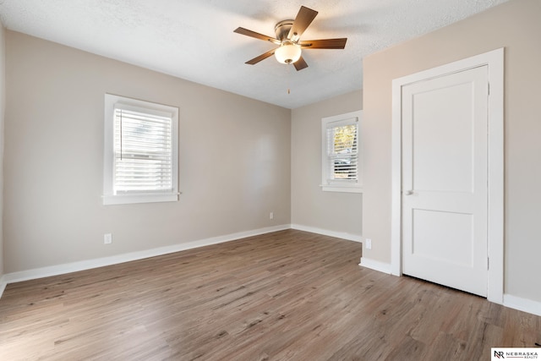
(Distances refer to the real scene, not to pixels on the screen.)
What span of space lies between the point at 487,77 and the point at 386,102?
0.93m

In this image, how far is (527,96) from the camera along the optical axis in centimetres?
207

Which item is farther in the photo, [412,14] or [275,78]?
[275,78]

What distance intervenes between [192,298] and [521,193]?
3.14 metres

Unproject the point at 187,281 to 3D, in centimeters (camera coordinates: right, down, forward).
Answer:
(-95, 114, 272)

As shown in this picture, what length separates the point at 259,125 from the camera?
498 cm

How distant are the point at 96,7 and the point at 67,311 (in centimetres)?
278

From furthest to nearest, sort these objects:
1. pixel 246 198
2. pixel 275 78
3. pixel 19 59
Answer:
pixel 246 198, pixel 275 78, pixel 19 59

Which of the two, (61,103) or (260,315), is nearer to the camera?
(260,315)

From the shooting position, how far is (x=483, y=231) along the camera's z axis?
7.50 ft

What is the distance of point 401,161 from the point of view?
2836 mm

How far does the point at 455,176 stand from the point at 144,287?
3.47 m

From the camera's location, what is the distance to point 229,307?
2156 millimetres

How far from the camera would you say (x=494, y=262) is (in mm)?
2203

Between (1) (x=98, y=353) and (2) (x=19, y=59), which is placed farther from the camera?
(2) (x=19, y=59)

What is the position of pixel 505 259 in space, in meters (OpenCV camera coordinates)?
(2.13, 0.72, 2.16)

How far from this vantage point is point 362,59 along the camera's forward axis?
3.22 metres

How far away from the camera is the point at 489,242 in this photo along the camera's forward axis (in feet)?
7.34

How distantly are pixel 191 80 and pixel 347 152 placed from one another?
3065 millimetres

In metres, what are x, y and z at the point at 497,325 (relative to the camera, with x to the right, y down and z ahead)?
(1.78, 1.13, 1.87)

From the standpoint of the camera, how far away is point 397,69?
287 centimetres

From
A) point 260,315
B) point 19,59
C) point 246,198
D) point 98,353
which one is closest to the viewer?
point 98,353

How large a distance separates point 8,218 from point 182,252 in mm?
1993
